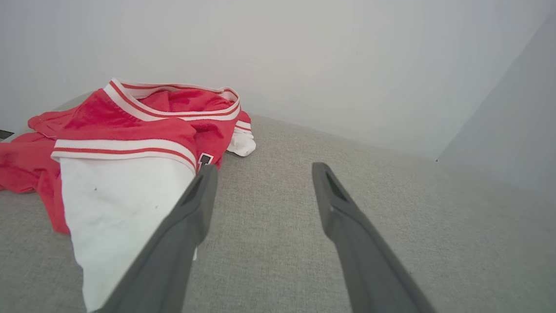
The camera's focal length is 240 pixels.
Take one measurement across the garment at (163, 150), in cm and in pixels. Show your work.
Actual size ≈ 22.2 cm
Edge pixels: (53, 221), (239, 102)
Apparent size = √((239 − 53)² + (221 − 102)²) = 221 px
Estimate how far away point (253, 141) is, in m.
0.334
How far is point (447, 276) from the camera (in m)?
0.226
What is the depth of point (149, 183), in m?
0.188
